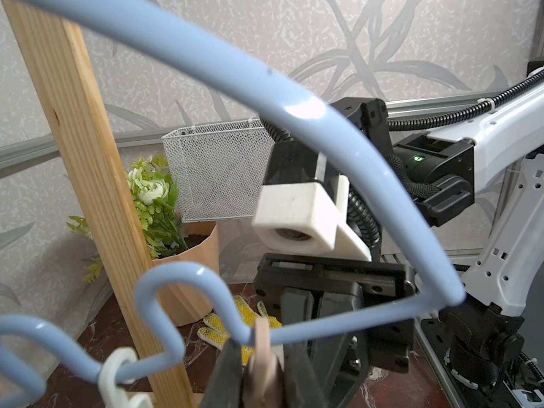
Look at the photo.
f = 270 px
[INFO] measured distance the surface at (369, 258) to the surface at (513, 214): 307 millimetres
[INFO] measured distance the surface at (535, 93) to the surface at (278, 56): 428 millimetres
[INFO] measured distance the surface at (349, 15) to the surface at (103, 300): 840 millimetres
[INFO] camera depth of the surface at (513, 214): 353 millimetres
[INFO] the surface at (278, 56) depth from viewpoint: 563 millimetres
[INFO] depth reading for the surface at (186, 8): 534 millimetres
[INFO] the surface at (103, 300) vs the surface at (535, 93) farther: The surface at (103, 300)
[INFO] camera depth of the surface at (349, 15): 530 millimetres
